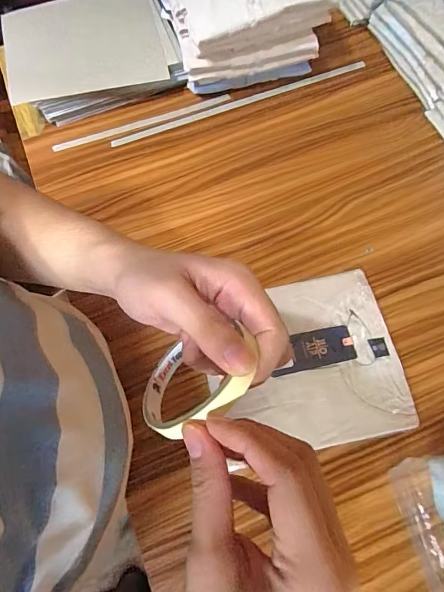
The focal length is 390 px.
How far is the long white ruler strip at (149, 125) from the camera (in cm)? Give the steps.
Opposite edges: (53, 151), (228, 99)
Real size ≈ 32.0 cm
Apparent size = √((228 - 53)² + (151 - 99)²) = 183 px
Depth = focal length · real size / apparent size = 390 · 32.0 / 183 = 68.2 cm
